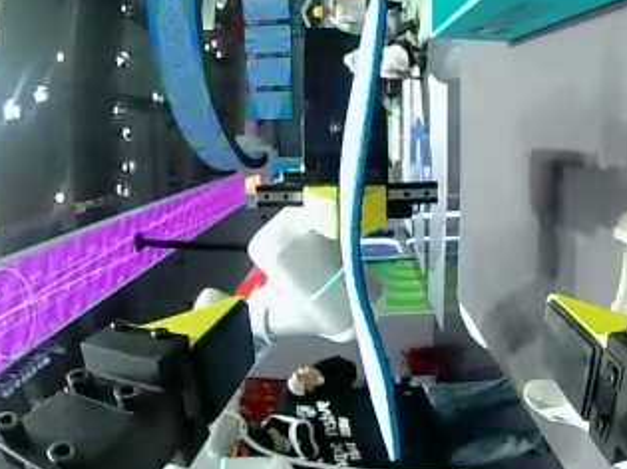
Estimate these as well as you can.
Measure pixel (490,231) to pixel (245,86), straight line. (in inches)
304.0
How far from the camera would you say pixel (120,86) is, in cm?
702.6
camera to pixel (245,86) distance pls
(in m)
7.783
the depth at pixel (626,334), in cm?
7.0
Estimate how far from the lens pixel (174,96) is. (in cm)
783.5
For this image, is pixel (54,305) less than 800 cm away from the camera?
yes
